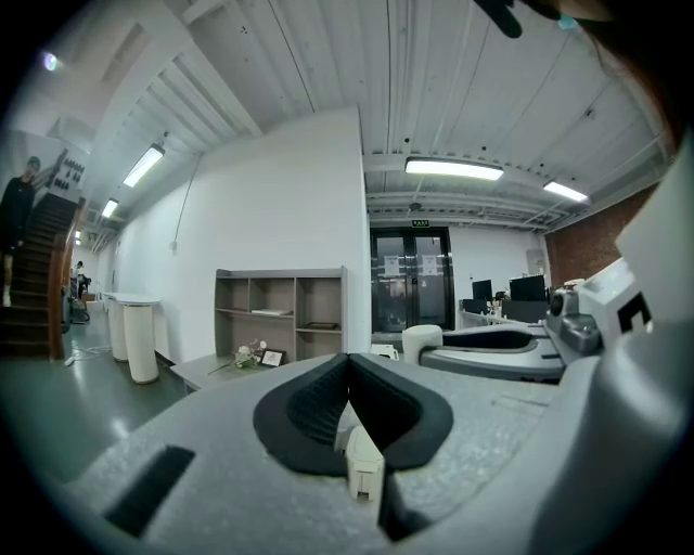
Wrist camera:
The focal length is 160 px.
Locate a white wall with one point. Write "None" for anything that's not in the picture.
(270, 206)
